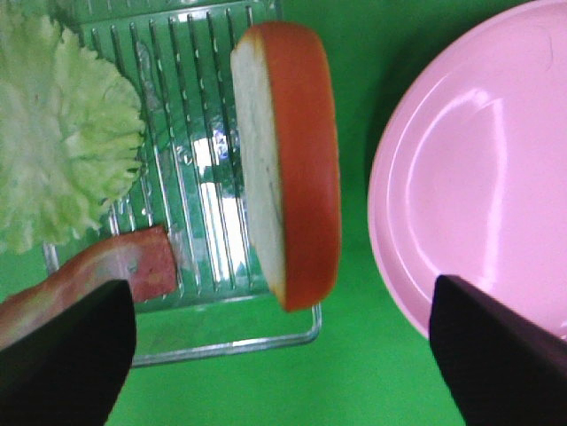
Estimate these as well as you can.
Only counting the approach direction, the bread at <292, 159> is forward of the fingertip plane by 0.02 meters.
